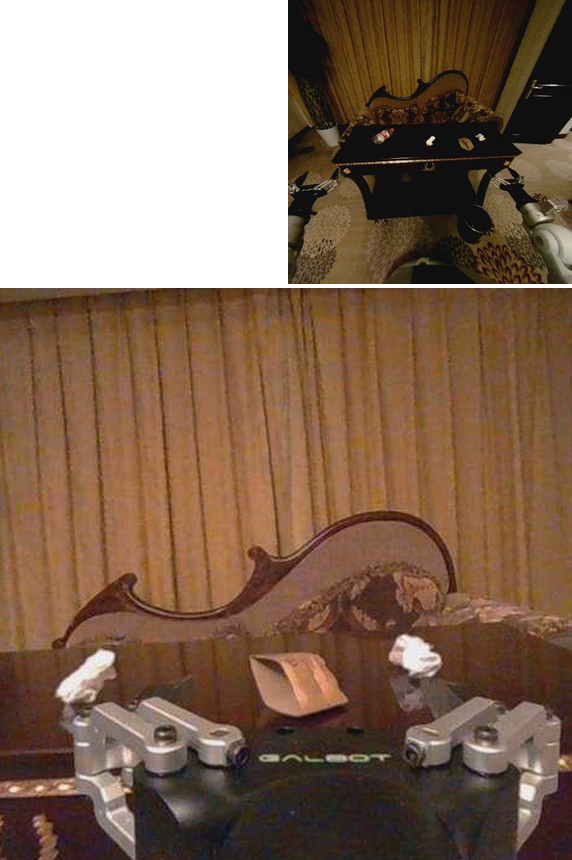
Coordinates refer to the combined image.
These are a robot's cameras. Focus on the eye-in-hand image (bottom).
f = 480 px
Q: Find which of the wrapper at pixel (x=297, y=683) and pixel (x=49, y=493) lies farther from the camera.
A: pixel (x=49, y=493)
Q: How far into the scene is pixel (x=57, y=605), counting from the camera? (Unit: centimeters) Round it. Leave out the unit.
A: 260
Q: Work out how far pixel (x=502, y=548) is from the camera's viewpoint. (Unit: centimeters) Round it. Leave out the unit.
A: 253
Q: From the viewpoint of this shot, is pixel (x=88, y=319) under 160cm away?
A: no
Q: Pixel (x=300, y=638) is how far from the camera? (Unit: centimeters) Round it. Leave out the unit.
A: 78
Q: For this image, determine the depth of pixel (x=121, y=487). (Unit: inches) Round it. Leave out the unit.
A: 100
